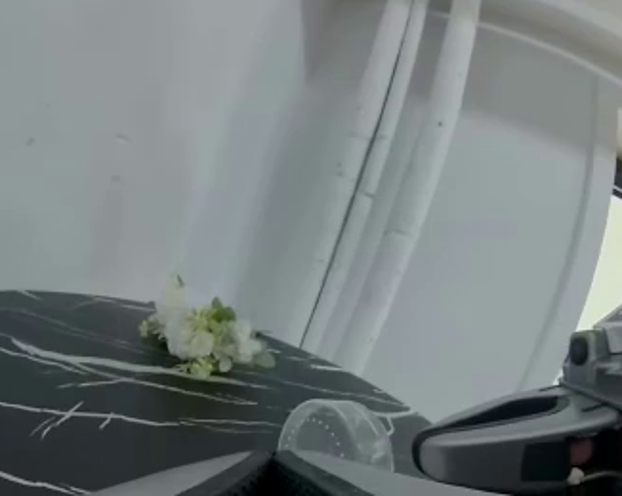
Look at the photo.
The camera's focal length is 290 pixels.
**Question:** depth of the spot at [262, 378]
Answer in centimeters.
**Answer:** Close to 34.4 centimeters.

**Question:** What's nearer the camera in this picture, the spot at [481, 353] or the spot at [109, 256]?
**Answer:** Pretty sure it's the spot at [109, 256].

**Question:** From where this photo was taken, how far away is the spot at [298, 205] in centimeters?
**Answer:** The depth is 96.5 centimeters.

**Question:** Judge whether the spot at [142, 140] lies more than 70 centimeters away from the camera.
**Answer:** No.

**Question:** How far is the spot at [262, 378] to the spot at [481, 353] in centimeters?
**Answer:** That's roughly 77.6 centimeters.

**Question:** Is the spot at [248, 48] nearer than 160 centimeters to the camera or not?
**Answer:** Yes.

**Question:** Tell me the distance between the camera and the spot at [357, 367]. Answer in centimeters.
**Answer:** The spot at [357, 367] sits about 70.7 centimeters away.

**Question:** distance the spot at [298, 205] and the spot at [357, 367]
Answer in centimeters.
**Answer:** It's about 54.2 centimeters.

